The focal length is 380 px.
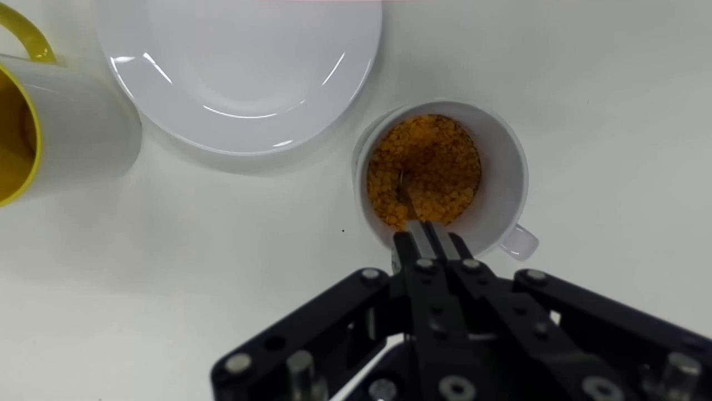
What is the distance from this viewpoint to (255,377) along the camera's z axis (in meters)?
0.080

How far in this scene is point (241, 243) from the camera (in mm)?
298

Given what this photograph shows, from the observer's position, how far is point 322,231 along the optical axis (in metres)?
0.298

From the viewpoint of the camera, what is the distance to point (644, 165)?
0.962 feet

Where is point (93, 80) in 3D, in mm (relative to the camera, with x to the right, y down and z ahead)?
(-173, -81, 257)

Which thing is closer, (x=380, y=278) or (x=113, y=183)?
(x=380, y=278)

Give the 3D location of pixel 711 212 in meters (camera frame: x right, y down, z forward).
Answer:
(0.285, 0.010, 0.301)

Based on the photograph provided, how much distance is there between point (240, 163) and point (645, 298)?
346 millimetres

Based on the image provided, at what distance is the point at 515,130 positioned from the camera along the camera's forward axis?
0.942ft

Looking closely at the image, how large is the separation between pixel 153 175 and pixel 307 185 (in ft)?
0.379

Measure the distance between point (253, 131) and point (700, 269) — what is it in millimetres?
372

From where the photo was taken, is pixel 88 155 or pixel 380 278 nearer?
pixel 380 278

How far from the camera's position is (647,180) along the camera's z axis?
295 millimetres

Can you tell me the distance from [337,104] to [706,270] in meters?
0.327

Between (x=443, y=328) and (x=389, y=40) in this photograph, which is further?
(x=389, y=40)

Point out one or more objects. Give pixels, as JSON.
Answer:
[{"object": "thin utensil", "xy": [408, 201]}]

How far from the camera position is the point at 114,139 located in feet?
0.822

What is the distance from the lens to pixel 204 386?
32.1 centimetres
